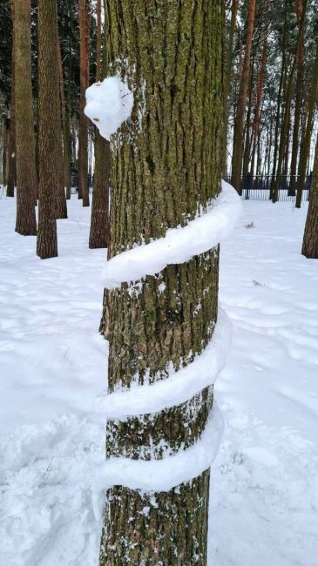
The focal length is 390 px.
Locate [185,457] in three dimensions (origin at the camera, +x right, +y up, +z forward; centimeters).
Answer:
(8, -54, 119)

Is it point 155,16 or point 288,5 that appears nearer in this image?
point 155,16

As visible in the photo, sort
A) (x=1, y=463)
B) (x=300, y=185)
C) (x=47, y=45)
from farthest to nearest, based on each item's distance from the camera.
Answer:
1. (x=300, y=185)
2. (x=47, y=45)
3. (x=1, y=463)

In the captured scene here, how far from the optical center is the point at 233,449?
232 centimetres

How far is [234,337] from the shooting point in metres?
3.62

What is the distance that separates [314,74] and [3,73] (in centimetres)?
1207

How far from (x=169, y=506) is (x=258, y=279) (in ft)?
14.6

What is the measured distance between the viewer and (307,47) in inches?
734

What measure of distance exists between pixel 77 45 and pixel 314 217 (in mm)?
14474

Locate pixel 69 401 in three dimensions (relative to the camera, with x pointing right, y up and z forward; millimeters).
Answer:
(-620, -822, 2672)

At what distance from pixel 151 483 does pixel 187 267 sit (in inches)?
25.6

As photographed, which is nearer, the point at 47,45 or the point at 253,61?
the point at 47,45

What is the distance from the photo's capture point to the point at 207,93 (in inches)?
43.6

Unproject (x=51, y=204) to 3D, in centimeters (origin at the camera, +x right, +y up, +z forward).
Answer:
(-183, 135, 660)

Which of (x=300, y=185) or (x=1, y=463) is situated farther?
(x=300, y=185)

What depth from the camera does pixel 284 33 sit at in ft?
43.6

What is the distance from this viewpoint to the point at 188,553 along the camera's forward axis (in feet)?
4.29

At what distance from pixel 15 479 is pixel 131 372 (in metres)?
1.36

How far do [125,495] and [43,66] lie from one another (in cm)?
687

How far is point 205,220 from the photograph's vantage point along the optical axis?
3.55ft

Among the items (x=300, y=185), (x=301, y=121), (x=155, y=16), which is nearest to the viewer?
(x=155, y=16)

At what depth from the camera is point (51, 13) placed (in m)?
6.20

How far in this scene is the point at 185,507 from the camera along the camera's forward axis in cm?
126
